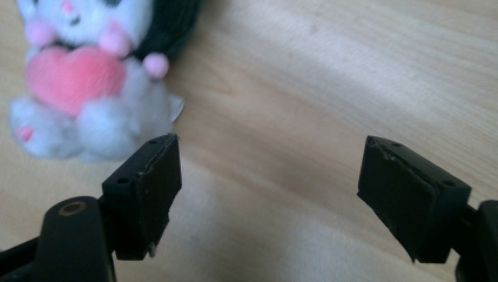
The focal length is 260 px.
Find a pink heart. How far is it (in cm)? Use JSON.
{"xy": [76, 75], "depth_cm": 9.3}
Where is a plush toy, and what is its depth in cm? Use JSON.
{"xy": [101, 106], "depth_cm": 9.6}
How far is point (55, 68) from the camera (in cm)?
9.3
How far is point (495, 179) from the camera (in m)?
0.135
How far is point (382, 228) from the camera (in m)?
0.137
